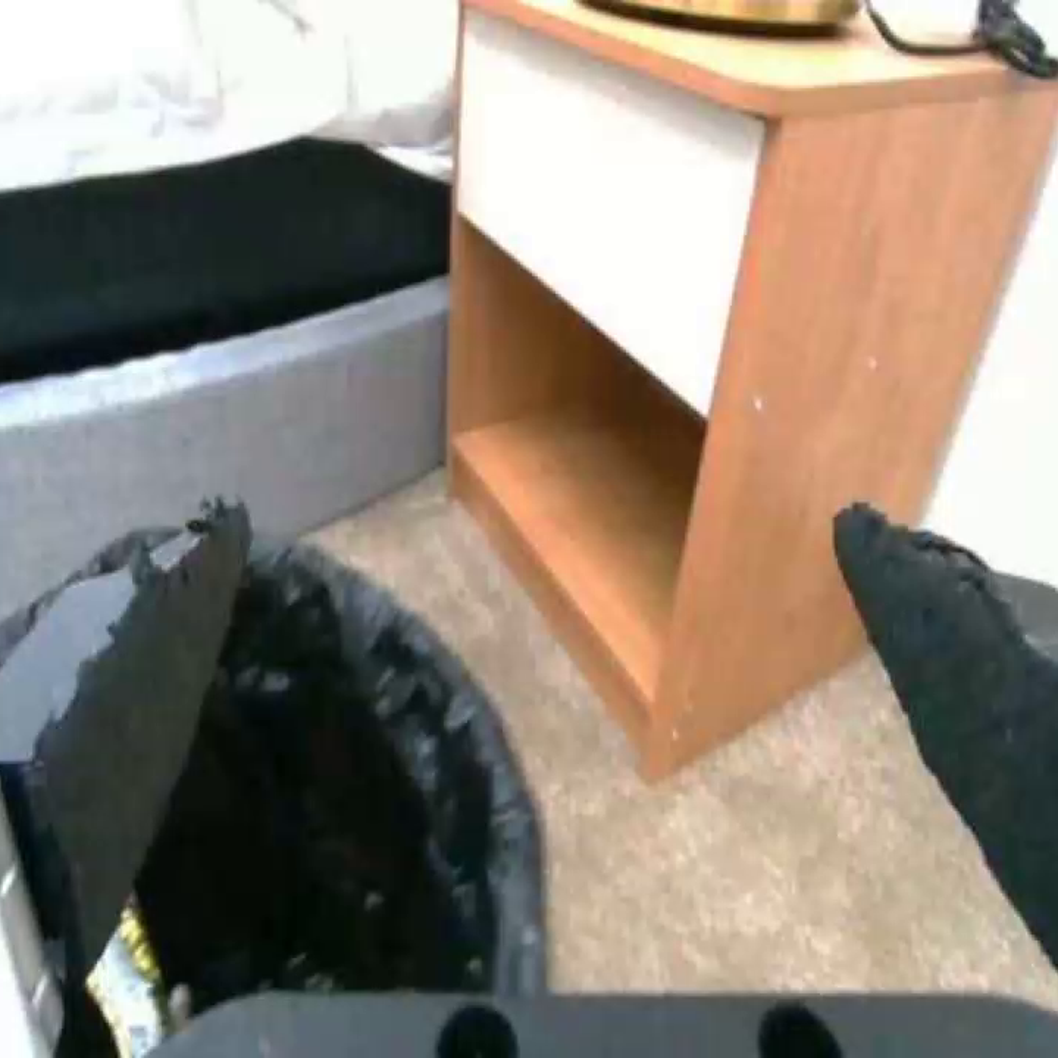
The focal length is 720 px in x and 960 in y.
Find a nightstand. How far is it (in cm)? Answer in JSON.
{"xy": [732, 252], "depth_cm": 44.8}
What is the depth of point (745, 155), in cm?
42.5
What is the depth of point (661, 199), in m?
0.485
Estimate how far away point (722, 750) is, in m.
0.678
